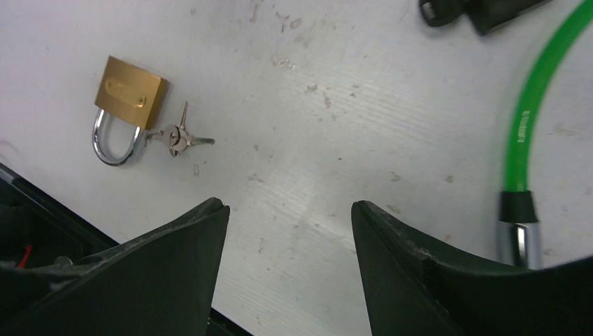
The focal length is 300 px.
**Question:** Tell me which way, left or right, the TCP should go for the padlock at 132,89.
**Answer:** Left

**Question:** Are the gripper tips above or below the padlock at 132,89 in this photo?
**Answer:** Below

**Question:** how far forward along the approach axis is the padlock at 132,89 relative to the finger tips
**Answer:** 15.3 centimetres

